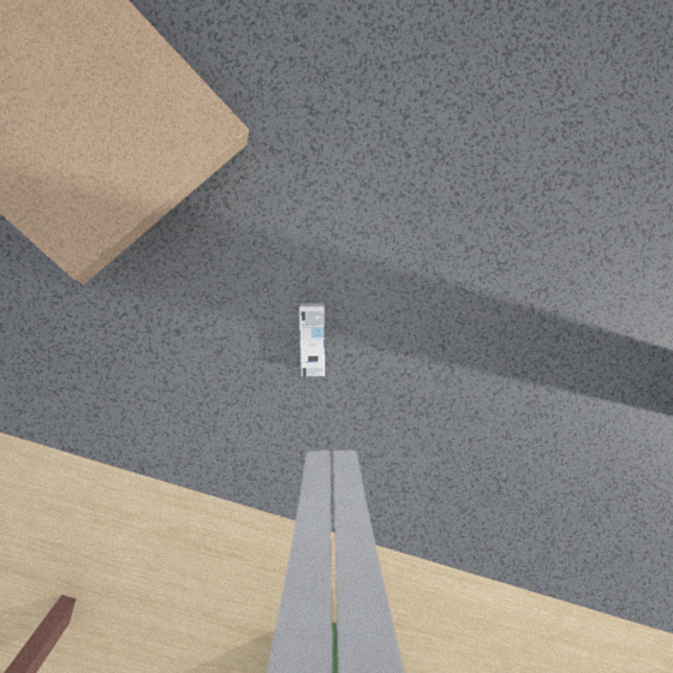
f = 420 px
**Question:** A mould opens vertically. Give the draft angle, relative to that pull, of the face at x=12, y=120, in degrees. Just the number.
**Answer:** 69

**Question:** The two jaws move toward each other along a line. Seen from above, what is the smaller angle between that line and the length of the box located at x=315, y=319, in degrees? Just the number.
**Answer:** 89

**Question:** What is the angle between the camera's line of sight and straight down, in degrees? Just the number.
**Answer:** 13

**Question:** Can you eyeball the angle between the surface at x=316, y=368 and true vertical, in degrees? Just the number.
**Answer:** 89

